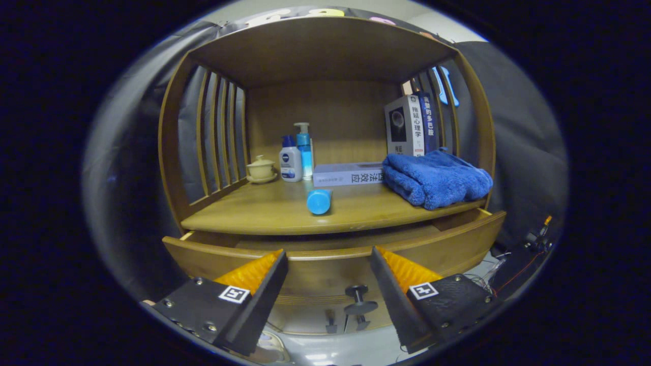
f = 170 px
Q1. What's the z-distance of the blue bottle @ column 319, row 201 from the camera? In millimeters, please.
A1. 223 mm

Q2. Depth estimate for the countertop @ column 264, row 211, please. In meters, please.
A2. 0.25 m

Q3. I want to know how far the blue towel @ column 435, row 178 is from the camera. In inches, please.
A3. 8 in

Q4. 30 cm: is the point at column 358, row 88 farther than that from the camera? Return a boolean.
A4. true

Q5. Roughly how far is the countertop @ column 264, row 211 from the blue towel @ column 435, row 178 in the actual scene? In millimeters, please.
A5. 264 mm

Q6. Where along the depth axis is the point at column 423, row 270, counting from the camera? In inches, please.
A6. 4 in

